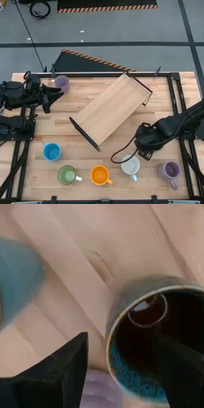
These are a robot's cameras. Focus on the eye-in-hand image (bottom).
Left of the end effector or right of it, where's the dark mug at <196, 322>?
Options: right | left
right
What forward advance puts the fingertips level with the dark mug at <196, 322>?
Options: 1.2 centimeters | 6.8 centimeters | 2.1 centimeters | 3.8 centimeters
6.8 centimeters
